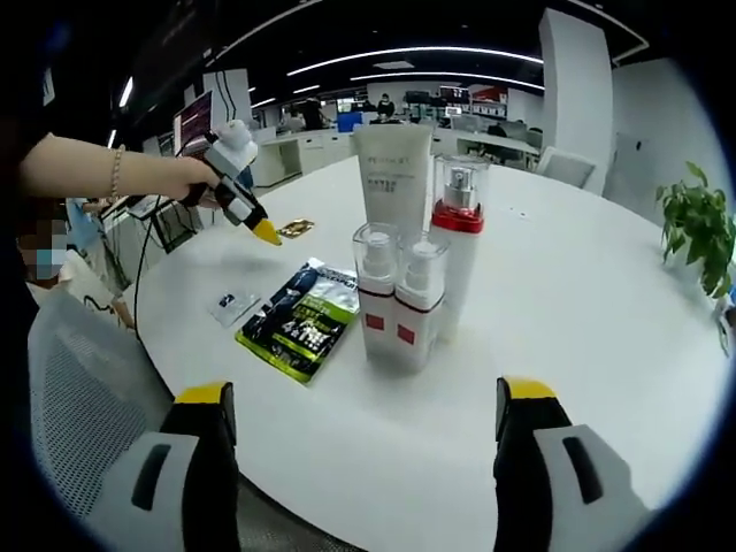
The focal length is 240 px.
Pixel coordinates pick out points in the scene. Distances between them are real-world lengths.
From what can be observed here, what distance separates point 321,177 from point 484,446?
834mm

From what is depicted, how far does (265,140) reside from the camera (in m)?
3.04

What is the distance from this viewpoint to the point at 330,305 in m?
0.28

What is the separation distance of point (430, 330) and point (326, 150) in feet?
9.49

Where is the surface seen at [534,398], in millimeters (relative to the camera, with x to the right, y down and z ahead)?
(70, 50, 73)

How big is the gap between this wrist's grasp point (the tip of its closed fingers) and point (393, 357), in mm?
77

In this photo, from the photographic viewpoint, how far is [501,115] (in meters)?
4.07

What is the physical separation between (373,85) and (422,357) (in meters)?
6.42

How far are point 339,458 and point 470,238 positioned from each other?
189 millimetres

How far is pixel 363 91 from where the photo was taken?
4.62m

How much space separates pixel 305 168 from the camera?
9.379ft

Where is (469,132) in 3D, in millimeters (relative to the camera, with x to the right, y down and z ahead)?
(1364, -1869, 2532)

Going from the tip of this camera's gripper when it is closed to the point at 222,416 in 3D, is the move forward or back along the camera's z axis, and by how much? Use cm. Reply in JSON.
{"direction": "back", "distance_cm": 5.8}

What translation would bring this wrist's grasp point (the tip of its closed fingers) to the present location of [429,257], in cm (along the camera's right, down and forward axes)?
(2.7, -6.7, 1.2)

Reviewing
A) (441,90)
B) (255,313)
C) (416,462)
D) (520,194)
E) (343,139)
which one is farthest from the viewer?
(441,90)

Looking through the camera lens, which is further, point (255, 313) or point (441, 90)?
point (441, 90)

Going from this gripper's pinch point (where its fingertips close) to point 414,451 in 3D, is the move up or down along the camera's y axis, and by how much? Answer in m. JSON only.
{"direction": "down", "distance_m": 0.077}

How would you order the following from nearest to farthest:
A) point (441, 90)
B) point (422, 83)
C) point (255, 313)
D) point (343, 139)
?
point (255, 313), point (343, 139), point (441, 90), point (422, 83)

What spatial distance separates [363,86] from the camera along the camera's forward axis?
4.54 meters

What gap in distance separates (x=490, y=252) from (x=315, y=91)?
6293mm

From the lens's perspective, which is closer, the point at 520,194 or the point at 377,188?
the point at 377,188

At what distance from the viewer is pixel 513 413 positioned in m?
0.07

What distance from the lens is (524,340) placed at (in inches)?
8.34

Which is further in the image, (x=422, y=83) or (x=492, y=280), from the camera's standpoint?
(x=422, y=83)

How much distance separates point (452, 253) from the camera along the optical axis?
16.7 cm

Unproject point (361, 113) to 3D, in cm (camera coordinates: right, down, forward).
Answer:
(-3.2, -198.5, 246.6)

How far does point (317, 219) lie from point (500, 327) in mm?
395
